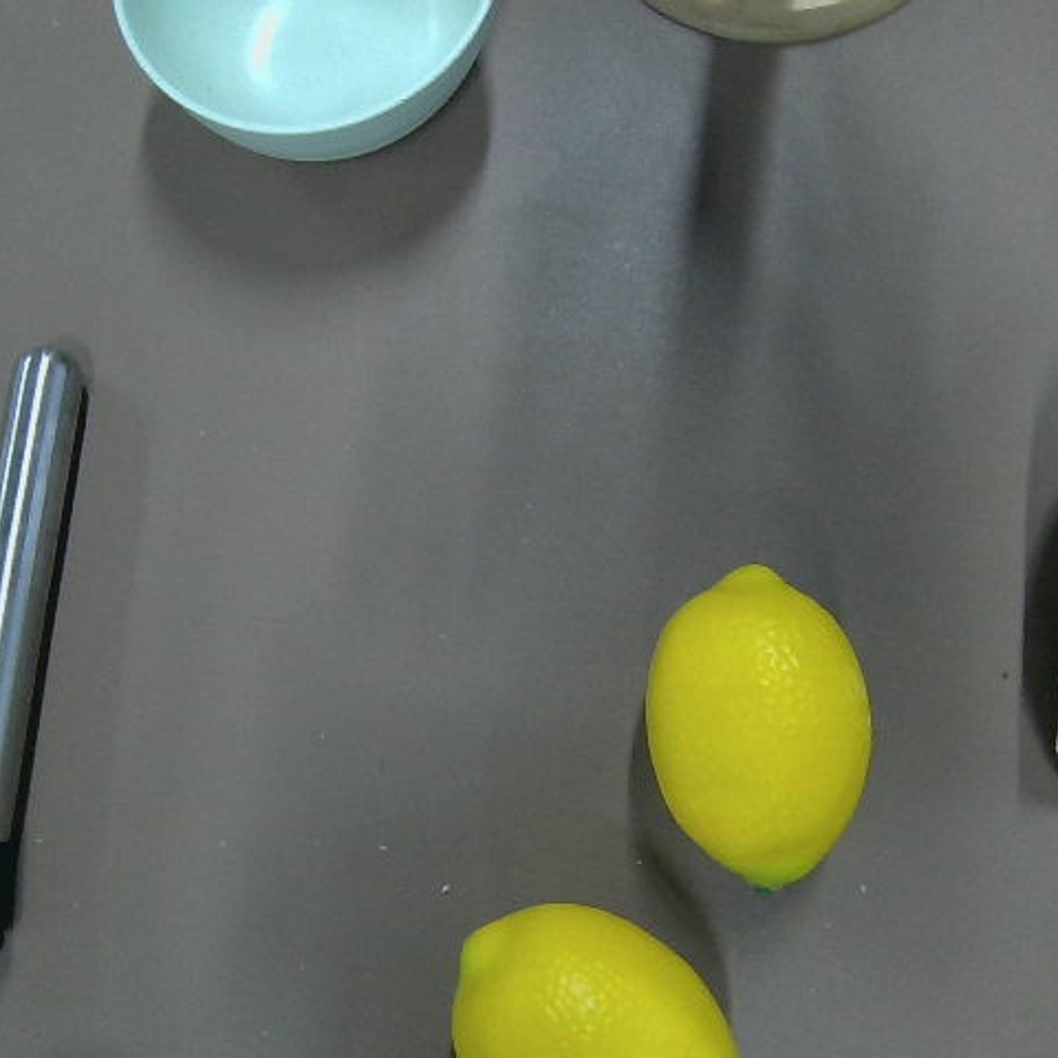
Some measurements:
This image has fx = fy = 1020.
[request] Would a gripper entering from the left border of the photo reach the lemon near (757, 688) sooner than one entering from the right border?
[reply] no
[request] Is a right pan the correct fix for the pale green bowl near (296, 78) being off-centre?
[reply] no
